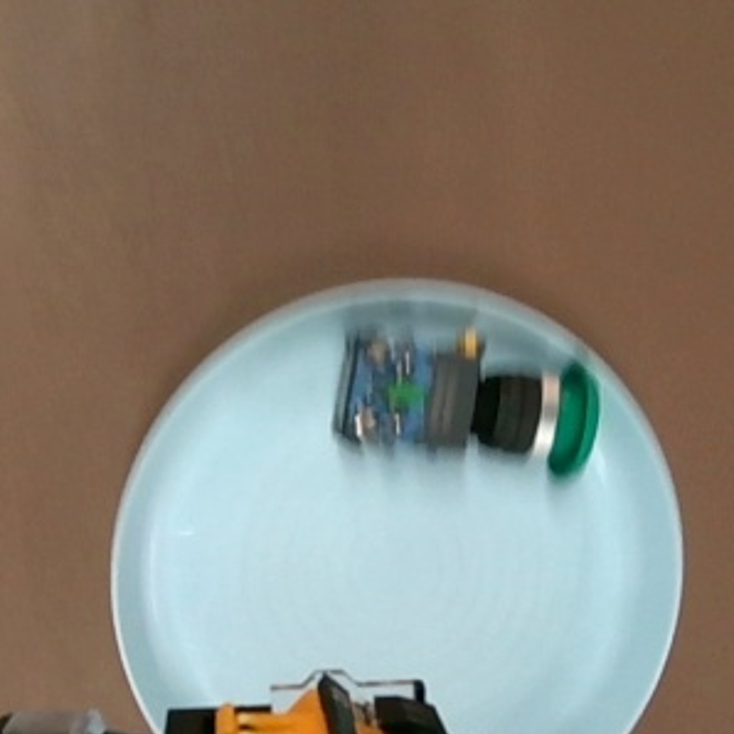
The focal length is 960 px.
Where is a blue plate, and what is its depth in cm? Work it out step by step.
Position in the image: (282, 550)
Opposite edges: (134, 468), (678, 594)
Apparent span = sqrt((678 - 134)**2 + (594 - 468)**2) = 558 px
Real span ~ 18.4 cm
Distance = focal length * real span / apparent span = 960 * 18.4 / 558 = 31.7 cm
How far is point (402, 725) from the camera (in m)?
0.14
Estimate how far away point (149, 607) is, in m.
0.31
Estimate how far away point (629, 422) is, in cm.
31.0
